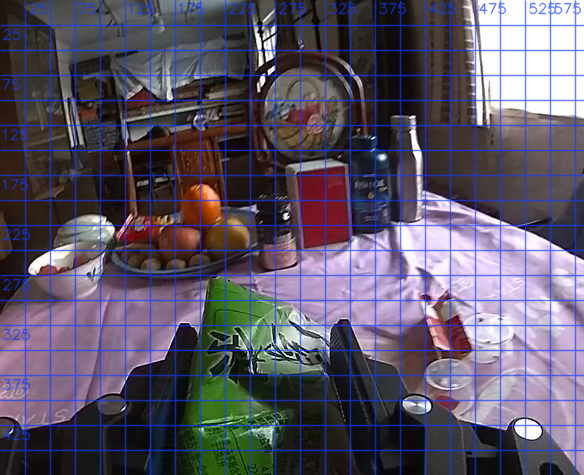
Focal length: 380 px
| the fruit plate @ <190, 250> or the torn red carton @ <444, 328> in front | the torn red carton |
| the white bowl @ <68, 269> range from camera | 52 centimeters |
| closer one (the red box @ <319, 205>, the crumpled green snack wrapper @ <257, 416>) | the crumpled green snack wrapper |
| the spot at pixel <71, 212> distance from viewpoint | 235 centimeters |
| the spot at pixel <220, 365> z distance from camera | 10 centimeters |
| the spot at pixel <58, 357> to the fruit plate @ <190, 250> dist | 29 centimeters |
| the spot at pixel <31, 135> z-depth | 207 centimeters |
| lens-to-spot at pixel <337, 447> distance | 9 centimeters |
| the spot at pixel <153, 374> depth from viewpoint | 9 centimeters |
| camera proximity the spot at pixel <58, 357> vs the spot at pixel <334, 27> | the spot at pixel <58, 357> |
